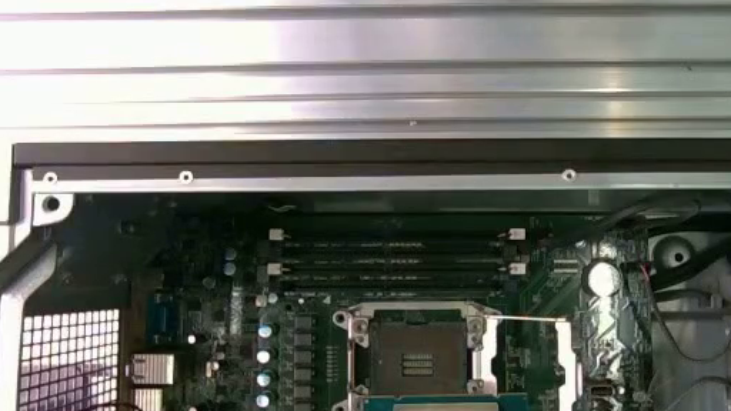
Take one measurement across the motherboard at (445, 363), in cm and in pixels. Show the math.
Real size ≈ 30.3 cm
Endpoints: (130, 370), (650, 359)
Apparent size = √((650 - 130)² + (370 - 359)²) = 520 px
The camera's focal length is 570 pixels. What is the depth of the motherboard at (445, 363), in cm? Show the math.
Depth = focal length × real size / apparent size = 570 × 30.3 / 520 = 33.2 cm
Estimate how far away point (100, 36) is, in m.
0.384
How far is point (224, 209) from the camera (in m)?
0.337
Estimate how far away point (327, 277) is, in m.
0.346
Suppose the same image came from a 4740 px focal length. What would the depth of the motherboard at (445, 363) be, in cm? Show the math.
Depth = focal length × real size / apparent size = 4740 × 30.3 / 520 = 276.2 cm
